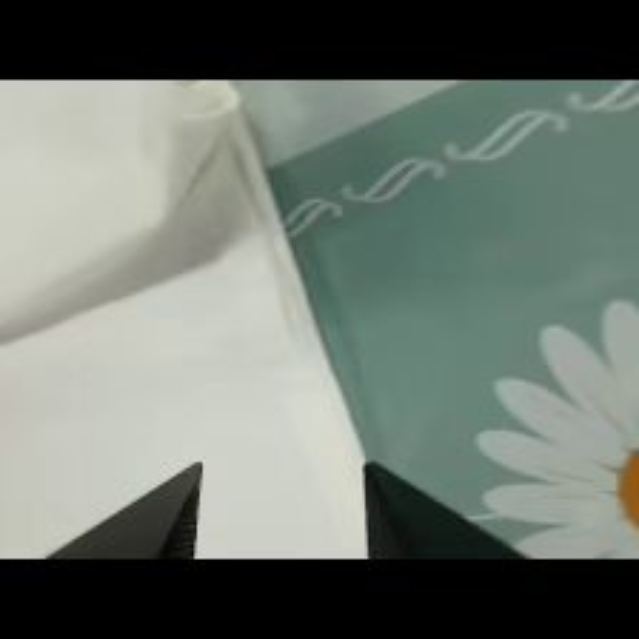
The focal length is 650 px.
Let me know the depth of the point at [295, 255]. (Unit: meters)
0.234
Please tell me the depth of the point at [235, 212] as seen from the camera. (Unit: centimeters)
23.9
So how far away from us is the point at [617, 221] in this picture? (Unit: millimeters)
187
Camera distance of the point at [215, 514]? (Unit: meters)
0.294
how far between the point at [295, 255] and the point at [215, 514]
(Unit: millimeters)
128
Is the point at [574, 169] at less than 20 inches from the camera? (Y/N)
Y
